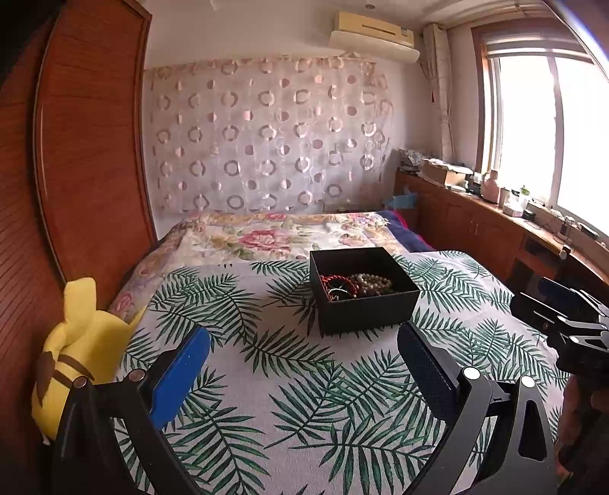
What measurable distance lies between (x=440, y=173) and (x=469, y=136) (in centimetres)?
56.0

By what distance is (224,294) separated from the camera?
35.9 cm

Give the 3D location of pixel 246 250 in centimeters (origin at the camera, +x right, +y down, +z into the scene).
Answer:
(-27.0, -4.2, 108.0)

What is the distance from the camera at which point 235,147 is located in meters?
1.829

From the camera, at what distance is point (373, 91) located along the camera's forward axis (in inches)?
67.39

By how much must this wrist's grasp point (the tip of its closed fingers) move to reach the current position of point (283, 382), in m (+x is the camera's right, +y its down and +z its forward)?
(-0.022, 0.098, 0.096)

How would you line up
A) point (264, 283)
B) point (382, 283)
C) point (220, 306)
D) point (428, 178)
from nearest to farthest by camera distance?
point (220, 306), point (382, 283), point (264, 283), point (428, 178)

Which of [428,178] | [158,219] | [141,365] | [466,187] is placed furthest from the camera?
[158,219]

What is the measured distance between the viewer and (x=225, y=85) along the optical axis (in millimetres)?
1531

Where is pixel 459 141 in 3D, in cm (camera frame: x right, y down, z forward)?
(143.9, -108.6, 160.2)

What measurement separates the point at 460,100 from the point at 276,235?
207.0cm

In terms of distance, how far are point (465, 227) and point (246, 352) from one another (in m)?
1.655

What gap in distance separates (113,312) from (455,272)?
0.983 m

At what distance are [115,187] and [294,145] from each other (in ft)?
5.051

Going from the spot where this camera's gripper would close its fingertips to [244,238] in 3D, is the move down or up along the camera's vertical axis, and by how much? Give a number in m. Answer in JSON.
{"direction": "up", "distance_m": 0.145}

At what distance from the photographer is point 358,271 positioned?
1.270 feet

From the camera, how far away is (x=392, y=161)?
208.9cm

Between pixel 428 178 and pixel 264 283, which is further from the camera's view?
pixel 428 178

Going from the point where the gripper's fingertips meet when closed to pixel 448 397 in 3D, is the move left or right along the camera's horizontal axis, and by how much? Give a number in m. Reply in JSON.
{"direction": "right", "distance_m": 0.050}

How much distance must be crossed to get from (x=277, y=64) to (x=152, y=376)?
2264mm

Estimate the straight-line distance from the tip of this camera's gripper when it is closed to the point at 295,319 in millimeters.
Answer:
190

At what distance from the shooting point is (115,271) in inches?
30.38

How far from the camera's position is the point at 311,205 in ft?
7.245

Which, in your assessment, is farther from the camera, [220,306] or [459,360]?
[220,306]

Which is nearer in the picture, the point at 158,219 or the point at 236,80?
the point at 236,80

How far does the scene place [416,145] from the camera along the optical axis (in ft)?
6.628

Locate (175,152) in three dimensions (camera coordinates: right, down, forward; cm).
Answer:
(-116.0, -96.8, 172.8)
